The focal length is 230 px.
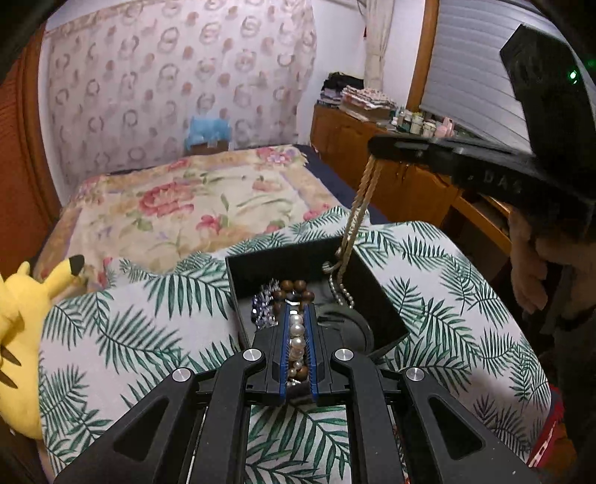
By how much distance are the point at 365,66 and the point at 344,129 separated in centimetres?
71.2

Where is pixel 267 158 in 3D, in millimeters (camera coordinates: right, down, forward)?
(-169, -531, 1202)

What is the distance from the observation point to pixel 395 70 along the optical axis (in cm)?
135.4

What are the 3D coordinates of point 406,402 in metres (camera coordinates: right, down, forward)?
(0.035, 0.048, 0.057)

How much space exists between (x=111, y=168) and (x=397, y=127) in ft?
7.518

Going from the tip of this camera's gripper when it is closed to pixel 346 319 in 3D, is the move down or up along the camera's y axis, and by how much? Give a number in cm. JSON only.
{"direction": "down", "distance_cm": 3.6}

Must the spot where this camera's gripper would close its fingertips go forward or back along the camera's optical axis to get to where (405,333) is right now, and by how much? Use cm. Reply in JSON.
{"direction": "forward", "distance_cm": 4.4}

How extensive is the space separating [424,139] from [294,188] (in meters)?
0.918

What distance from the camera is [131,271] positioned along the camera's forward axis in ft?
1.568

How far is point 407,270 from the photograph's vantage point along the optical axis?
302mm

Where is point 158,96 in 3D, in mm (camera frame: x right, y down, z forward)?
(-1061, -1193, 1191)

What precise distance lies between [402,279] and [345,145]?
5.493 ft

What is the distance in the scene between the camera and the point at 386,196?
1.451m

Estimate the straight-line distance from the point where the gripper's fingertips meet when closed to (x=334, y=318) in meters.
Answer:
0.113

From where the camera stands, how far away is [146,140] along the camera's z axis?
4.531ft

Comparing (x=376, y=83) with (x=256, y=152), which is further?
(x=376, y=83)

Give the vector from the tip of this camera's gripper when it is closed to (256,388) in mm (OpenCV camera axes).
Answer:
(-14, 11, -63)

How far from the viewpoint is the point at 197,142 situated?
1.528 meters

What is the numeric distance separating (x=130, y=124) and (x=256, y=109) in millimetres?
1058

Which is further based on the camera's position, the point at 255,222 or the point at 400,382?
the point at 255,222

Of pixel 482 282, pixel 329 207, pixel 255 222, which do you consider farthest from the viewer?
pixel 329 207

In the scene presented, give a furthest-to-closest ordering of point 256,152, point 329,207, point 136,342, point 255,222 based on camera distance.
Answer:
1. point 256,152
2. point 329,207
3. point 255,222
4. point 136,342

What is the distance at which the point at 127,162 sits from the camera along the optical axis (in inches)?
54.91

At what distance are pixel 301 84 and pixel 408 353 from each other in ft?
7.000

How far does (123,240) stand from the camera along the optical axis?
63.6 centimetres

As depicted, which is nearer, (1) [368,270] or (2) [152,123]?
(1) [368,270]

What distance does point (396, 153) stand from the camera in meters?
0.128
